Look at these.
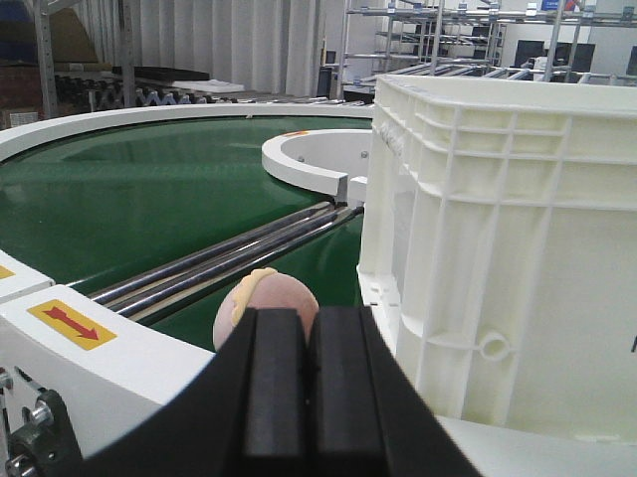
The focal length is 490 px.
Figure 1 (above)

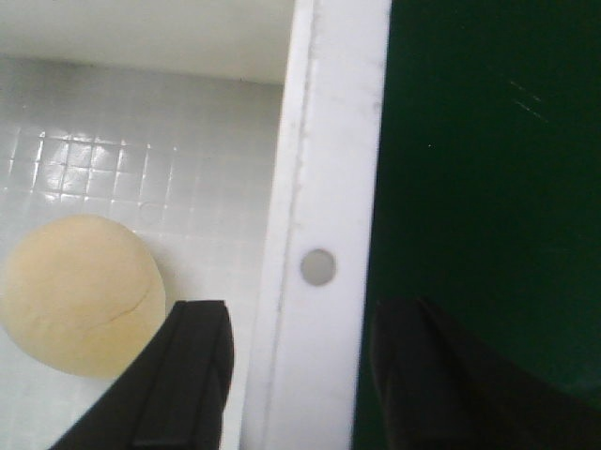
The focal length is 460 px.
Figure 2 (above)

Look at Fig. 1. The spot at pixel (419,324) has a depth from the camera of 298 millimeters.
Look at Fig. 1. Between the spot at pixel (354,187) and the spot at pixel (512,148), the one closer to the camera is the spot at pixel (512,148).
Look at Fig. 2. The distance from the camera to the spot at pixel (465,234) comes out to 295 millimeters.
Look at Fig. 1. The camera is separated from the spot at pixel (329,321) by 105 millimeters.
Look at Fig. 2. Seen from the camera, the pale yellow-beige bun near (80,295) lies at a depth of 233 millimeters.
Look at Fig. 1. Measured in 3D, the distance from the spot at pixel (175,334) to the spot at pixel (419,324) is 246 millimeters.
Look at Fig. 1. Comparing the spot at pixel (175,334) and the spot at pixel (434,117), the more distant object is the spot at pixel (175,334).
